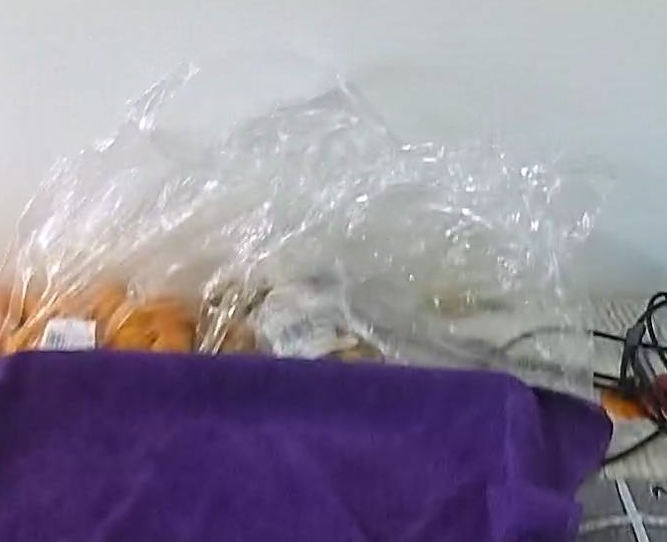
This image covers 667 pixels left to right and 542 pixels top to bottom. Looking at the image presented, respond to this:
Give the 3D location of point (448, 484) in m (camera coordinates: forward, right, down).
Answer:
(0.291, 0.059, 0.106)

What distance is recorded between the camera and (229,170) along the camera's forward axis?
0.436 metres

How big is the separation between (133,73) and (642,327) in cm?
42.1

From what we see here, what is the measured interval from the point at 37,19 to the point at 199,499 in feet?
1.288

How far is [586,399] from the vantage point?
310mm

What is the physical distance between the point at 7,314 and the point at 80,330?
89mm

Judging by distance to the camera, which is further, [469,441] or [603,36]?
[603,36]

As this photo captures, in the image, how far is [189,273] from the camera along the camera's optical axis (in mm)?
444

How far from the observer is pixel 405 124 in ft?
1.468

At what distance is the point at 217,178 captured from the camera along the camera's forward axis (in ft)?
1.432

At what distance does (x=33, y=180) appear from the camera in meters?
0.481

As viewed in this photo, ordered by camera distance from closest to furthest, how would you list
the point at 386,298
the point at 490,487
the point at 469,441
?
1. the point at 490,487
2. the point at 469,441
3. the point at 386,298

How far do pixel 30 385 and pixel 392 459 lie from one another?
9.57 inches

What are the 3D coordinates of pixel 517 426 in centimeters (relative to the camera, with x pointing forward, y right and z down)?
(28.9, 9.2, 7.5)

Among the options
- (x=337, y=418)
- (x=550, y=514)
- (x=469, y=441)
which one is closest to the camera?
(x=550, y=514)

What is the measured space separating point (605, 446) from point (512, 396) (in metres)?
0.062

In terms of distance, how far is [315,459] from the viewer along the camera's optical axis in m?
0.314

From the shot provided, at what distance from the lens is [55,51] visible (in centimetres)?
43.8

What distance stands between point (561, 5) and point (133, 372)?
394 millimetres

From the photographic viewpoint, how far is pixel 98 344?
39.7cm

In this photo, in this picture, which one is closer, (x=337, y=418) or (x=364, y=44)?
(x=337, y=418)

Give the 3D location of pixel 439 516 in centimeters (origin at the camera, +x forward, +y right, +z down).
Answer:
(27.3, 5.2, 11.5)

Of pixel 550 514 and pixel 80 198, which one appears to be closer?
pixel 550 514
